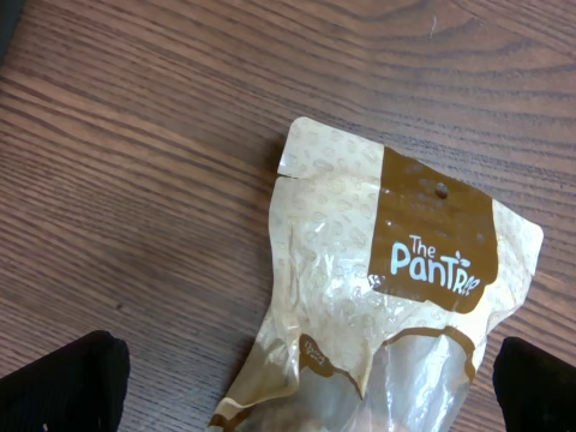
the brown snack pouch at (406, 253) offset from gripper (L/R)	Right: 4.1 centimeters.
